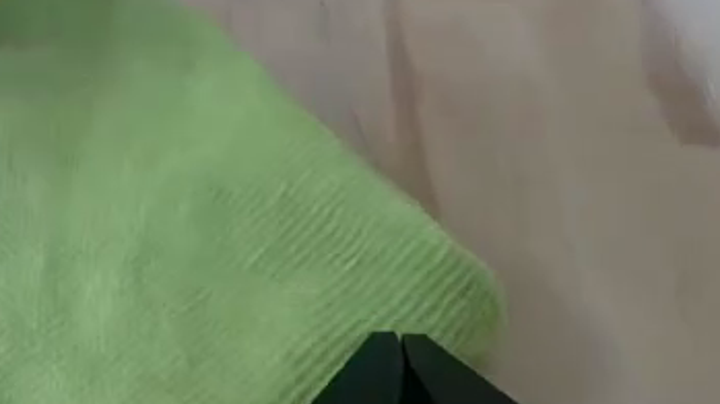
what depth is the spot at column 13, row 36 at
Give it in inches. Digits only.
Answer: 6.5
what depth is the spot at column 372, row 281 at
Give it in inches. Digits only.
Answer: 4.8
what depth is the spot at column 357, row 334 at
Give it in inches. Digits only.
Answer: 4.6
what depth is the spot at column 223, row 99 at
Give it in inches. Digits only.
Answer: 6.1
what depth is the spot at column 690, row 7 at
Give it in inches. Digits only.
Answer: 8.7
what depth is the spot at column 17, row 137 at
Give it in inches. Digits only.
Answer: 5.8
